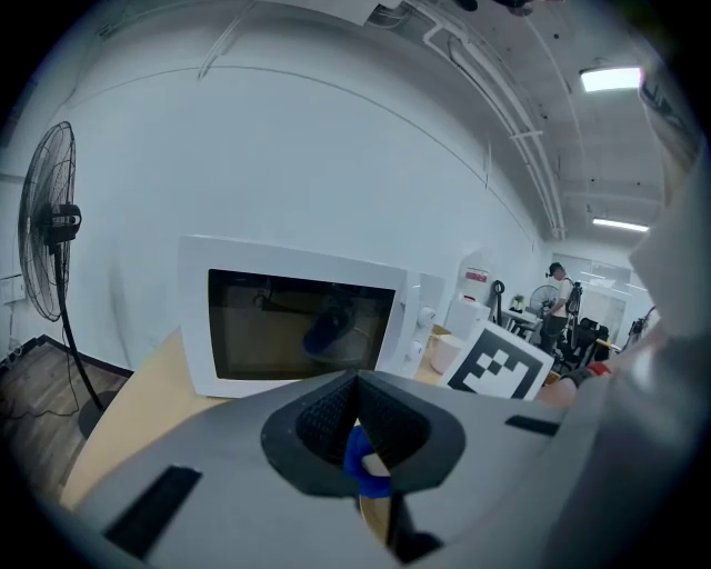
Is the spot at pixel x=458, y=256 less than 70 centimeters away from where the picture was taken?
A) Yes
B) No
B)
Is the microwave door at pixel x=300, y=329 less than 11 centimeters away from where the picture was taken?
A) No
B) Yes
A)
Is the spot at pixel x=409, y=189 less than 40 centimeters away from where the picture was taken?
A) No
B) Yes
A)
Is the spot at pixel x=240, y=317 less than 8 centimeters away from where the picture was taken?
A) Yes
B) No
B)
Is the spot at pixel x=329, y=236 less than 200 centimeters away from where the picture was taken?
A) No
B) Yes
B)
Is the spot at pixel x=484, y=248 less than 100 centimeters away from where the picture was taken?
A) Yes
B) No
B)
